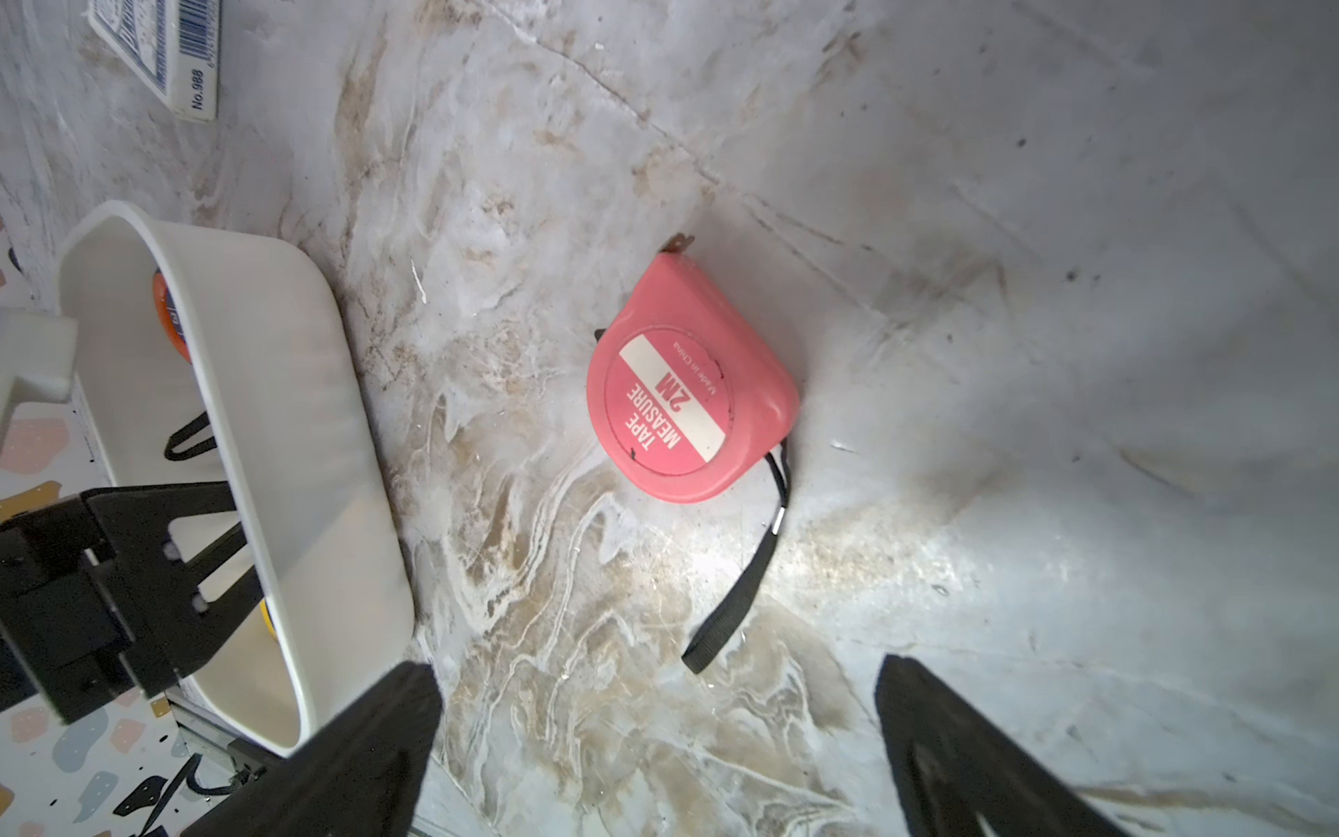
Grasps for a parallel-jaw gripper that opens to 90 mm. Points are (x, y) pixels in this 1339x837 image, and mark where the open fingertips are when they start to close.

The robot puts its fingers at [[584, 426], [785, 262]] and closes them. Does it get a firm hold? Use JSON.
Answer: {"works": true}

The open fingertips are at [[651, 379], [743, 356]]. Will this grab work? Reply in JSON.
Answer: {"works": false, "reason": "too_narrow"}

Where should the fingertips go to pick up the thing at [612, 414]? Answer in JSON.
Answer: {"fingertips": [[631, 246], [735, 516]]}

